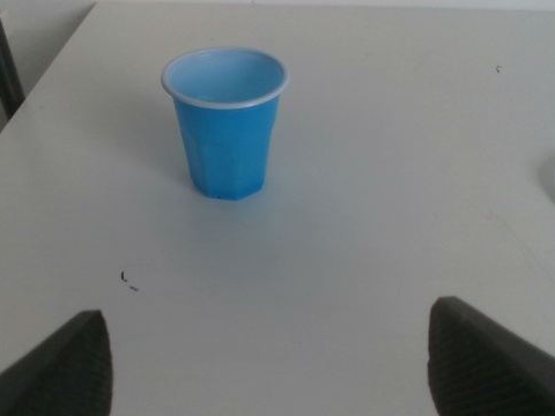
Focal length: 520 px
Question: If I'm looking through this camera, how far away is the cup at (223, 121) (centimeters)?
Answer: Around 29.4 cm.

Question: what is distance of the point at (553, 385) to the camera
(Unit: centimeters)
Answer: 8.0 cm.

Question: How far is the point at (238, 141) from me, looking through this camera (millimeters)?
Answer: Estimated at 309 mm.

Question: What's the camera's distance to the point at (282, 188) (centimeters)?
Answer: About 35.6 cm from the camera.

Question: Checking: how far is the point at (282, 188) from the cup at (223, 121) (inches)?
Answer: About 3.1 in.

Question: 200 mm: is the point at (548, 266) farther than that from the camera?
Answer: yes

